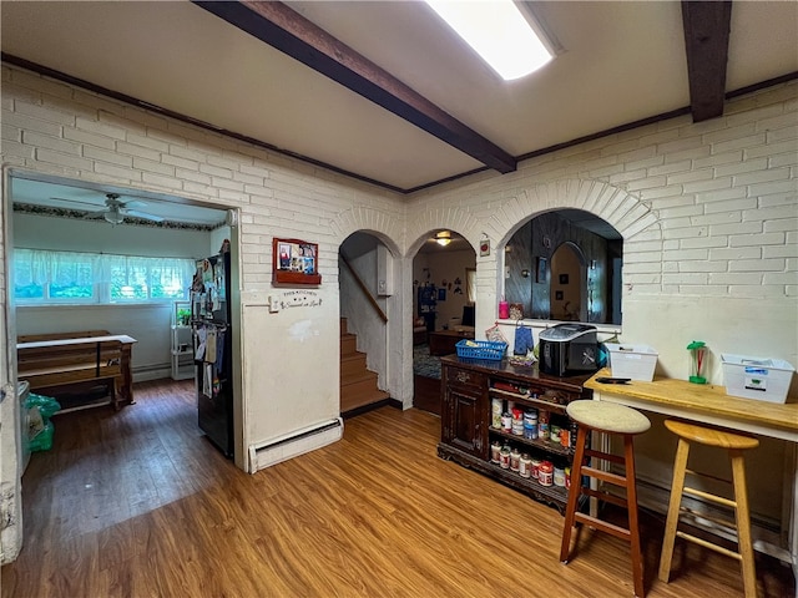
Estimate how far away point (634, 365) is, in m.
1.934
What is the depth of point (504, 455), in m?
2.322
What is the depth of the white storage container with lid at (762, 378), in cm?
160.3
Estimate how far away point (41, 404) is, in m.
3.126
